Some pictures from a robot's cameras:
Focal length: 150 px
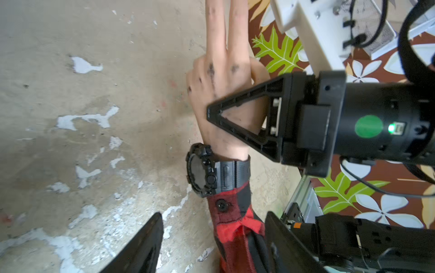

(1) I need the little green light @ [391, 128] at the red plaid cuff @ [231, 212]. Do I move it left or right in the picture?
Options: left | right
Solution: left
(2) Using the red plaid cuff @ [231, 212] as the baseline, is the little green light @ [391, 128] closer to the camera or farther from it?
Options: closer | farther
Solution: closer
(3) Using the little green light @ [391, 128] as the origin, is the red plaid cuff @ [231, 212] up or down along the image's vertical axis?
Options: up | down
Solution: down
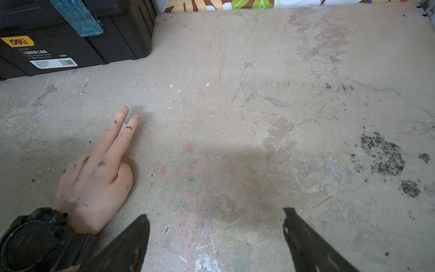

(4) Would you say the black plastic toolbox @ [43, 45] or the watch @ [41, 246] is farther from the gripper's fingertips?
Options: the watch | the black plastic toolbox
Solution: the black plastic toolbox
